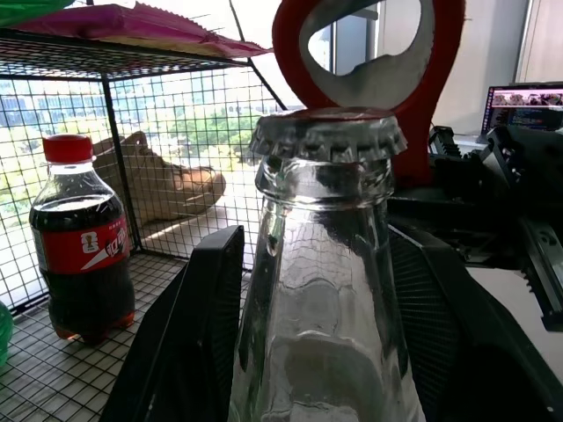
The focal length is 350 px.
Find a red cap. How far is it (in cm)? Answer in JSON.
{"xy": [63, 149], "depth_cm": 22.5}
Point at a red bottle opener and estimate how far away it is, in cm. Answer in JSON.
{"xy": [405, 83], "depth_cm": 8.6}
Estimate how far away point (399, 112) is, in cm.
8.5
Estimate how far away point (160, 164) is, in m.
0.465
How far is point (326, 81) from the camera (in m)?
0.094
